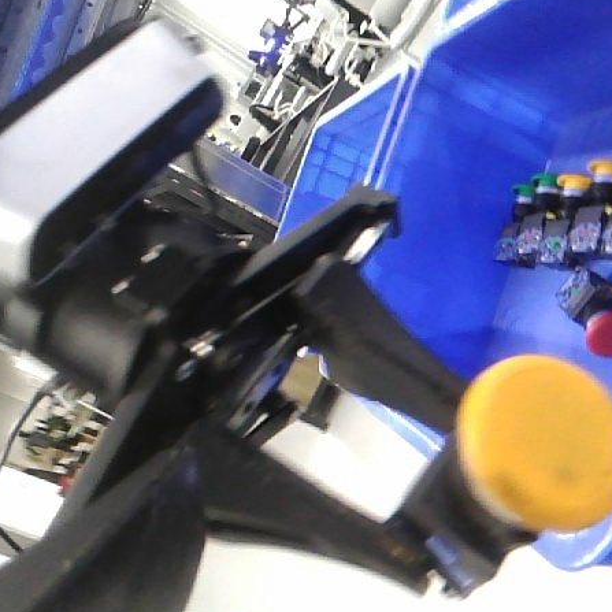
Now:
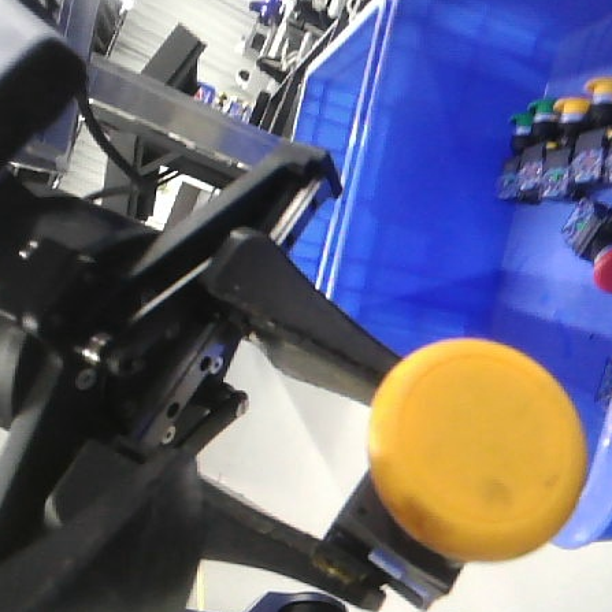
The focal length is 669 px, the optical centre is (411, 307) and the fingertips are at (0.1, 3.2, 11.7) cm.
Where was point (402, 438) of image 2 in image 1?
[494, 426]
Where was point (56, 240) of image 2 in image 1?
[181, 246]
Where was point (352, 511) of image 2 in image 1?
[419, 499]
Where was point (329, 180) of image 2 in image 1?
[394, 221]
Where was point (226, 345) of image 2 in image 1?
[290, 355]
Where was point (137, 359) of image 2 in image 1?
[240, 354]
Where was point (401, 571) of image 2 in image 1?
[455, 555]
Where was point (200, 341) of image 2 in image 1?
[275, 350]
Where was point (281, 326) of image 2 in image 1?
[358, 339]
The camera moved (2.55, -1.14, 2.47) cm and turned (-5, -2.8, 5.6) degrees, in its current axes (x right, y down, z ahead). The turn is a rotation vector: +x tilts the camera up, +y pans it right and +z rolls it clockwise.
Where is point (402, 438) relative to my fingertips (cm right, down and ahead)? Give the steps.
Match in image 1: (494, 426)
Lens distortion: small
With the camera's turn undone = (494, 426) rotated by (5, 2.8, -5.6) degrees = (535, 357)
Parallax in x = 535 - 402 = 133 px
Pixels from centre = 535 - 411 = 124 px
Depth = (focal length * move right - pixels from centre * move ahead) / parallax = (669 * 2.55 - 124 * 2.47) / 133 = (1705.95 - 306.28) / 133 = 1399.67 / 133 = 10.5 cm
Right of the camera = (x - centre x) * depth / focal length = (402 - 411) * 10.5 / 669 = -0.1 cm
Down from the camera = (y - centre y) * depth / focal length = (438 - 307) * 10.5 / 669 = 2.1 cm
Offset = (right, down, depth) - fingertips = (-0.1, 2.1, 10.5) - (0.1, 3.2, 11.7) = (-0.2, -1.1, -1.2) cm
Between the fingers? maybe
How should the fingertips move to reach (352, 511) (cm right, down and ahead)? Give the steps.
Match in image 1: (419, 499)
Lens distortion: small
With the camera's turn undone = (419, 499) rotated by (5, 2.8, -5.6) degrees = (467, 434)
Parallax in x = 467 - 352 = 115 px
Pixels from centre = 467 - 411 = 56 px
Depth = (focal length * move right - pixels from centre * move ahead) / parallax = (669 * 2.55 - 56 * 2.47) / 115 = (1705.95 - 138.32) / 115 = 1567.63 / 115 = 13.6 cm
Right of the camera = (x - centre x) * depth / focal length = (352 - 411) * 13.6 / 669 = -1.2 cm
Down from the camera = (y - centre y) * depth / focal length = (511 - 307) * 13.6 / 669 = 4.1 cm
Offset = (right, down, depth) - fingertips = (-1.2, 4.1, 13.6) - (0.1, 3.2, 11.7) = (-1.3, 0.9, 1.9) cm
Between the fingers? no
